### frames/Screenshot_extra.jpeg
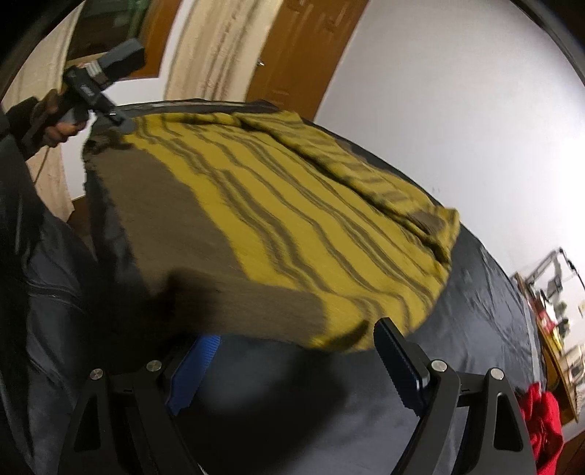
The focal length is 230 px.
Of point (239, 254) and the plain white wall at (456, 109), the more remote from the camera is the plain white wall at (456, 109).
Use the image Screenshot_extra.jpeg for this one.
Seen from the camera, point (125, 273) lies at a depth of 11.2 centimeters.
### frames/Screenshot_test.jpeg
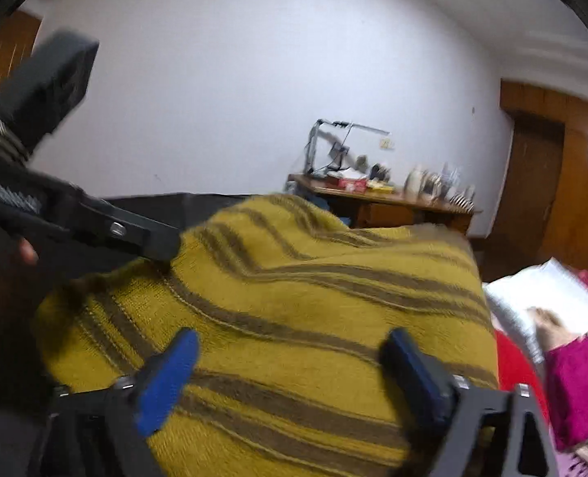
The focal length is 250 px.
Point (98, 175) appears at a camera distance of 127.5 centimeters.
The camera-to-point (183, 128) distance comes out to 143.3 centimeters.
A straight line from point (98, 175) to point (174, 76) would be 80.8 centimeters long.
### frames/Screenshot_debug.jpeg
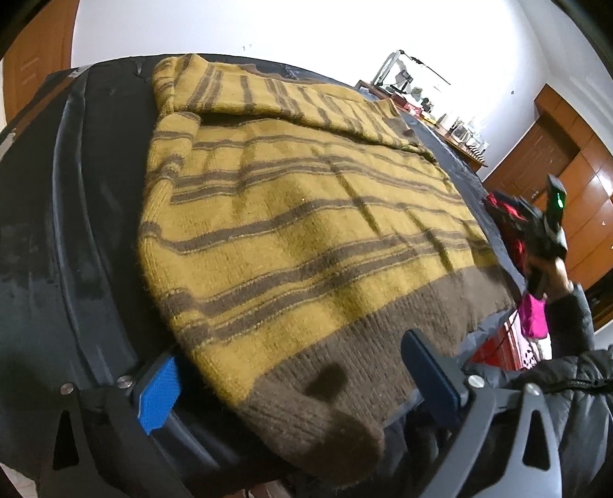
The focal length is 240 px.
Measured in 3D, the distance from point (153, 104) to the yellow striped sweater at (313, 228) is 26.7 centimeters.
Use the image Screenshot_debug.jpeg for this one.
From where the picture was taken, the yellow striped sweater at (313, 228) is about 17.7 centimeters away.
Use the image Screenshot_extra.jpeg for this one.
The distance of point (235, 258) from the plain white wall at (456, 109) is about 177.8 centimeters.
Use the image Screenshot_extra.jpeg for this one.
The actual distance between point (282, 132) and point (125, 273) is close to 34.7 centimeters.
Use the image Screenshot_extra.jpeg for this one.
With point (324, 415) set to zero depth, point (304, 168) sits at 19.1 centimeters.
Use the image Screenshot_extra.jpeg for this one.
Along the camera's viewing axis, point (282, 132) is 35.9 centimeters out.
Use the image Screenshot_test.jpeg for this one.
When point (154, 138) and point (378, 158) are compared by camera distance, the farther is point (378, 158).
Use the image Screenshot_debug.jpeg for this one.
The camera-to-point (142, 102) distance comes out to 21.9 centimeters.
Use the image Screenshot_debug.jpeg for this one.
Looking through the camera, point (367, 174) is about 25.2 centimeters away.
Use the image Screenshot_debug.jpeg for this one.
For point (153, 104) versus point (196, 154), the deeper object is point (153, 104).
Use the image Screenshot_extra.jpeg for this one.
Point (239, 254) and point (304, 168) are 19.2 centimeters apart.
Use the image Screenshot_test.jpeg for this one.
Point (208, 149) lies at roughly 156.6 centimeters from the camera.
